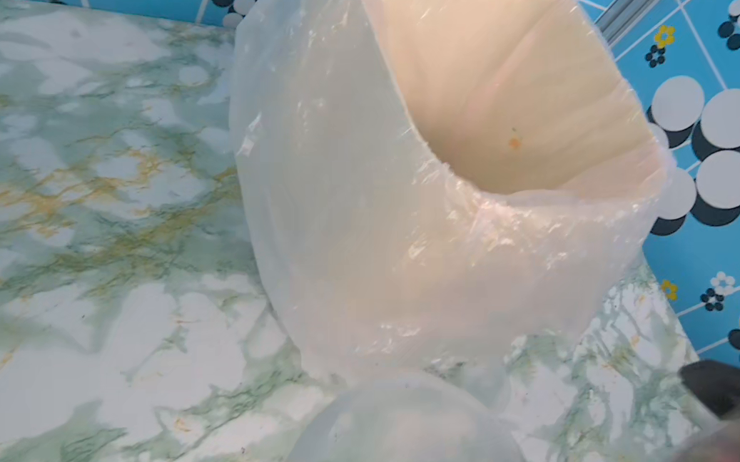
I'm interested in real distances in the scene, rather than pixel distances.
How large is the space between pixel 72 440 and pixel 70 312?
8.3 centimetres

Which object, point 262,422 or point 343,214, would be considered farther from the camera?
point 262,422

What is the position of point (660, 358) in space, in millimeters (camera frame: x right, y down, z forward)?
(402, 164, 640)

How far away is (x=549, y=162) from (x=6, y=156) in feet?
1.401

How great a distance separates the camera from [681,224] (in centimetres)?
72.7

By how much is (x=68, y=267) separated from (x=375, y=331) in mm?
266

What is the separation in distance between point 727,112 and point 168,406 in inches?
30.63

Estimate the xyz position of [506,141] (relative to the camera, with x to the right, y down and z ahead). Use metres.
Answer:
(0.121, -0.074, 0.411)

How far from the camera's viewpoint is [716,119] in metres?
0.671

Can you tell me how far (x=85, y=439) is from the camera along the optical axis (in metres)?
0.332

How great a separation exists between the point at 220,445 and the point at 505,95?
1.132 feet

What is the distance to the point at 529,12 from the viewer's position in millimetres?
369

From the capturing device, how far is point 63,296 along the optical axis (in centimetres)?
36.4

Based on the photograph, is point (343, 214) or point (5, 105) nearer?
point (343, 214)

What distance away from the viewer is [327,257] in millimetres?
240

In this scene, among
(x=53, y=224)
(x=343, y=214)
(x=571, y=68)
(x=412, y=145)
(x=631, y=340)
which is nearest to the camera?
(x=412, y=145)

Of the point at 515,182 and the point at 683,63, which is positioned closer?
the point at 515,182

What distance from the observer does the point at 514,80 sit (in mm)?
395

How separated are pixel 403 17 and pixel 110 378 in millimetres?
320

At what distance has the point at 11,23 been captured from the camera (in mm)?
443

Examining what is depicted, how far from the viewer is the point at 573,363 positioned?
0.563 m

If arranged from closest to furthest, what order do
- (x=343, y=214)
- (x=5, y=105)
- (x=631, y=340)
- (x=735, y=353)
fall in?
(x=343, y=214) < (x=5, y=105) < (x=631, y=340) < (x=735, y=353)

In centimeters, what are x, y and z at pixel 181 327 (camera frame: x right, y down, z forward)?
(-14.7, 7.1, 39.0)
